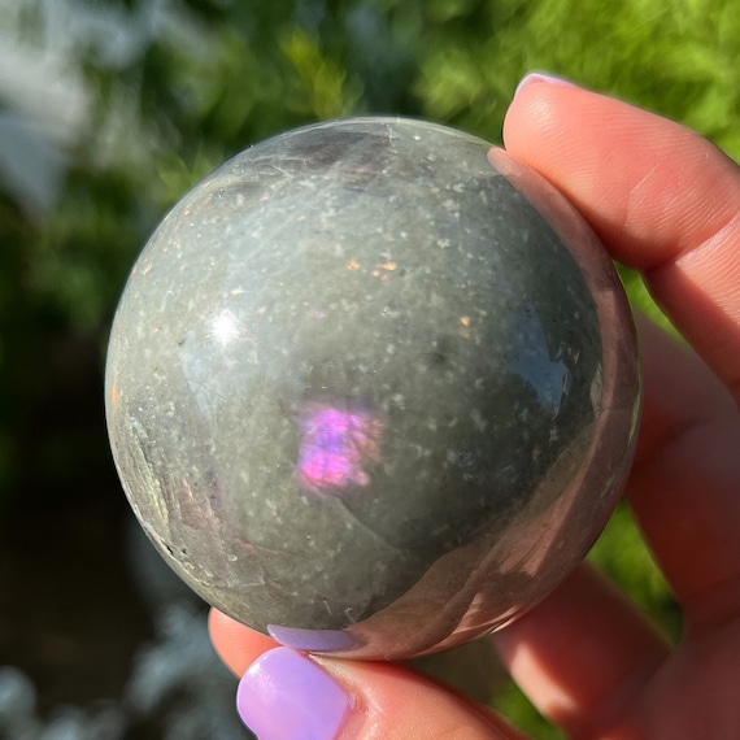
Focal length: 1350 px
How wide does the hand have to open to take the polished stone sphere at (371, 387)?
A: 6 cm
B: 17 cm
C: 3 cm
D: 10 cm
A: 6 cm
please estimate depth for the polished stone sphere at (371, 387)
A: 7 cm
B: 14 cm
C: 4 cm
B: 14 cm
